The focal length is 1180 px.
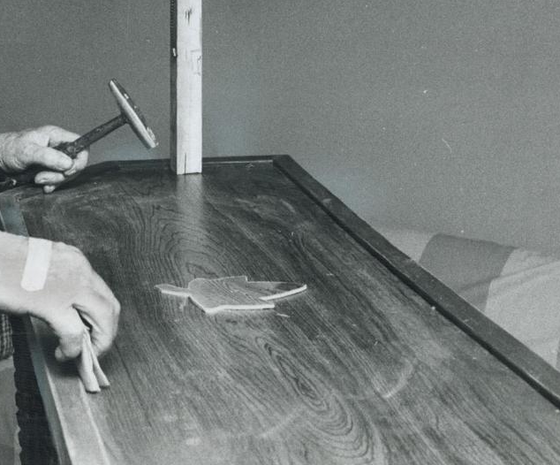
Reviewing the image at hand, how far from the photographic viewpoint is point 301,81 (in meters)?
3.41

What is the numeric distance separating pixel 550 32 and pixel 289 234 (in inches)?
47.4

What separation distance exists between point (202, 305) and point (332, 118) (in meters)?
1.68

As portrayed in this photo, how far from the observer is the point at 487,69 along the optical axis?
317cm

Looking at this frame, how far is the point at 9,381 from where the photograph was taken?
3195 mm

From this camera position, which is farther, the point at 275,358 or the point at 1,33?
the point at 1,33

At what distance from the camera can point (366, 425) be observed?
141 centimetres

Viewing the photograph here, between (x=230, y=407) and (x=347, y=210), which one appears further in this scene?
(x=347, y=210)

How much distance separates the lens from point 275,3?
341 centimetres

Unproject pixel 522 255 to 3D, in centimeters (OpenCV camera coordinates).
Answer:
(61, 6, 304)

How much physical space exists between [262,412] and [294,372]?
0.14 metres

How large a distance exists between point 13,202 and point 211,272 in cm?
59

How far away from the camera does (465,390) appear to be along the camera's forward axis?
153cm

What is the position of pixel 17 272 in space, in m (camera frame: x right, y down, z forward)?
(-0.31, 0.05, 1.39)

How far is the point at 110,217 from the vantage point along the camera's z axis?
2.30 meters

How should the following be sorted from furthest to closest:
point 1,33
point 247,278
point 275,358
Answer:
point 1,33, point 247,278, point 275,358

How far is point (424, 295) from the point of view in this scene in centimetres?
188

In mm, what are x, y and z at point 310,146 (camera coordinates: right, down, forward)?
(88, -251, 3443)

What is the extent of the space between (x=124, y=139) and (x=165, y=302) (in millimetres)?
2011

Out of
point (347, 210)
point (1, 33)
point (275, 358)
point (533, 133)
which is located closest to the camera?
point (275, 358)

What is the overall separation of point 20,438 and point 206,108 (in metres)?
1.45

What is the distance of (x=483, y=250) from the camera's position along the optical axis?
10.1 feet

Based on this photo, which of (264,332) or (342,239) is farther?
(342,239)
